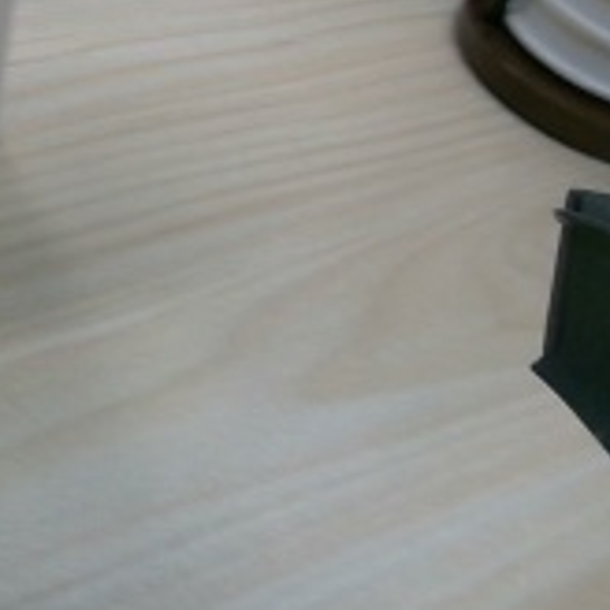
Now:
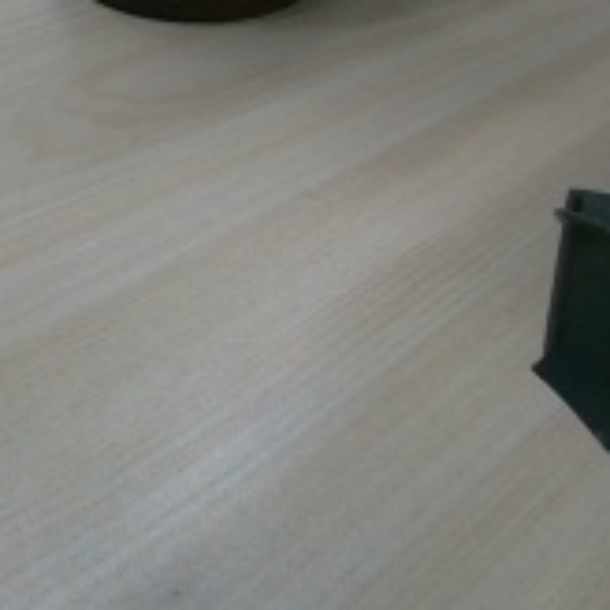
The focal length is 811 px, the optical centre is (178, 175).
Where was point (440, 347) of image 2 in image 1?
out of view
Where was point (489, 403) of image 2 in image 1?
out of view
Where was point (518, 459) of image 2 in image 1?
out of view
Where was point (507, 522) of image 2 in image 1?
out of view
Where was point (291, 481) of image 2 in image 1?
out of view
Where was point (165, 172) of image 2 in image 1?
out of view
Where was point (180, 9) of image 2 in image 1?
out of view
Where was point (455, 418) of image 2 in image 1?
out of view
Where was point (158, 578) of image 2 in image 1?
out of view
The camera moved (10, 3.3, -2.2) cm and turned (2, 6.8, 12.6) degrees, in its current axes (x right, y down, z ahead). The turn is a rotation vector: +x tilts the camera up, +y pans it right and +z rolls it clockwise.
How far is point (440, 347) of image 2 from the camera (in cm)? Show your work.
Match in image 1: out of view, so can't triangulate
Estimated depth ≈ 18.3 cm
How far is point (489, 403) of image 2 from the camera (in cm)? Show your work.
Match in image 1: out of view, so can't triangulate
Estimated depth ≈ 17.3 cm
